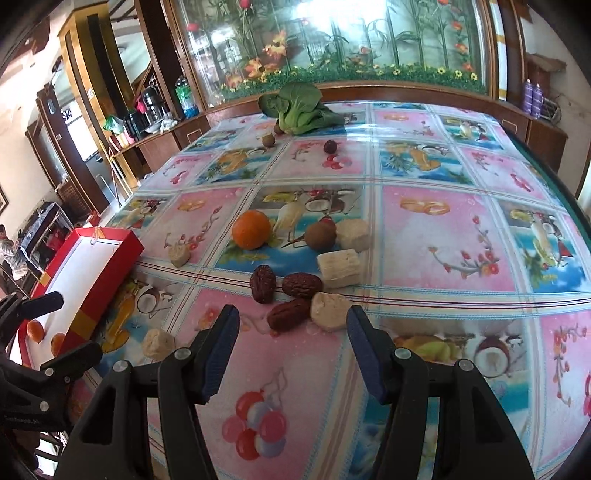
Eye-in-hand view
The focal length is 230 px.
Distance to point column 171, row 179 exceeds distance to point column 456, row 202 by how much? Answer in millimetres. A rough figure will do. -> 185
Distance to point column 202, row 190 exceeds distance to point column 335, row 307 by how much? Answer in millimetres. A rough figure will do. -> 170
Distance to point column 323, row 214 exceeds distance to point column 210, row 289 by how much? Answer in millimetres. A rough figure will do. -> 33
